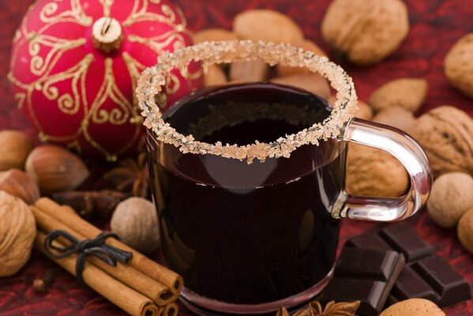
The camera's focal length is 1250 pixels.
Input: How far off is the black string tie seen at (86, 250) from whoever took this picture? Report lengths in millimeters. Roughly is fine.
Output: 494
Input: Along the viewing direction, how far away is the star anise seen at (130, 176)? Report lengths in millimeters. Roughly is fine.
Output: 547
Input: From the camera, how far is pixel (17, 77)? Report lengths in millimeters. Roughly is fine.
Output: 546
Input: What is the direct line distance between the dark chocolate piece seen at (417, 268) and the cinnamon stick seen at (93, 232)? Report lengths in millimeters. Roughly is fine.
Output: 131
